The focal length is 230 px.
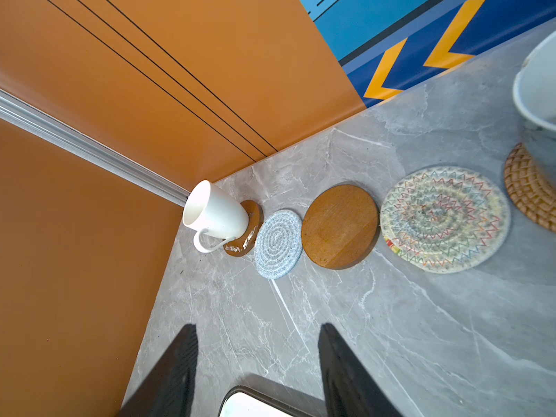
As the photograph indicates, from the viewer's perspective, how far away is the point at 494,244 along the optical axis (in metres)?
0.210

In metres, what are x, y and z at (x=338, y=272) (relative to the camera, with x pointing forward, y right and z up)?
(0.301, 0.074, -0.075)

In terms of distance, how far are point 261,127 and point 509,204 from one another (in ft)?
1.253

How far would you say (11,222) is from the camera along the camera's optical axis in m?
0.466

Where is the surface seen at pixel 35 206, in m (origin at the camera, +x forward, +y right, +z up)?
(0.501, -0.563, 0.003)

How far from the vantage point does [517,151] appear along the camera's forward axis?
0.752 feet

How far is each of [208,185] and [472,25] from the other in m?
0.398

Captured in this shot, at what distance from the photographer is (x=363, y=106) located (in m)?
0.402

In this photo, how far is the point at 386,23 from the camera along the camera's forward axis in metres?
0.296

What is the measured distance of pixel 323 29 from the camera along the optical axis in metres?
0.308

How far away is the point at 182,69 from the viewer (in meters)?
0.381

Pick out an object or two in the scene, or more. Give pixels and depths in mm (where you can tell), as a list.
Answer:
- rattan round (542, 205)
- cream woven mat (445, 216): 243 mm

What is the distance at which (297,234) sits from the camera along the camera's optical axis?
36.0 cm

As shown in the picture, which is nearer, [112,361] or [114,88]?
[114,88]

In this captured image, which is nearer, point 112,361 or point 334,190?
point 334,190

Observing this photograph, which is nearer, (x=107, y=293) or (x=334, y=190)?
(x=334, y=190)

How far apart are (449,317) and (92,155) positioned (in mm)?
785

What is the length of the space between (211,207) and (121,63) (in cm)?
28.9
